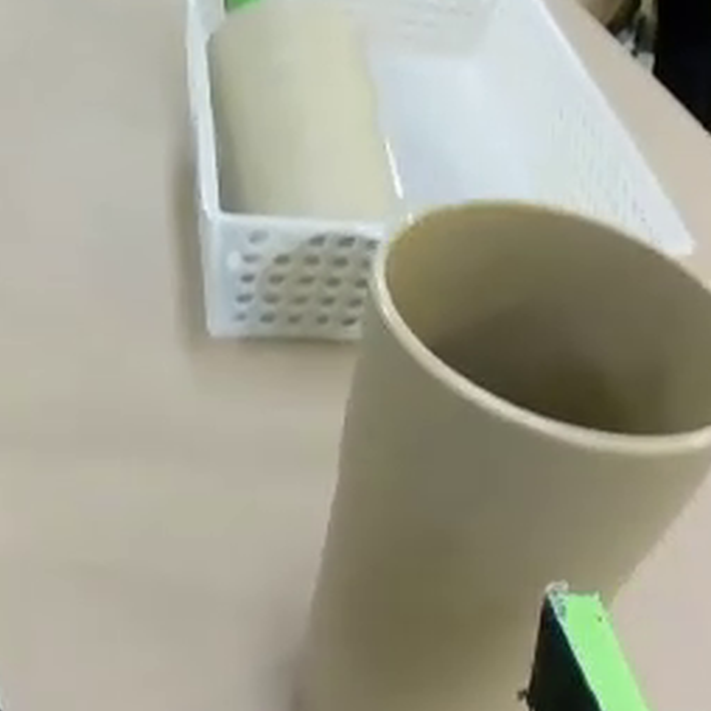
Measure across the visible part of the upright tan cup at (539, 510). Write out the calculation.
Real size ≈ 7.2 cm
Endpoints: (339, 473), (663, 534)
Apparent size = √((663 - 339)² + (534 - 473)²) = 330 px
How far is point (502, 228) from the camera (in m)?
0.24
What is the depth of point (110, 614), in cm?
31.6
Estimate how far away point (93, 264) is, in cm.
46.4
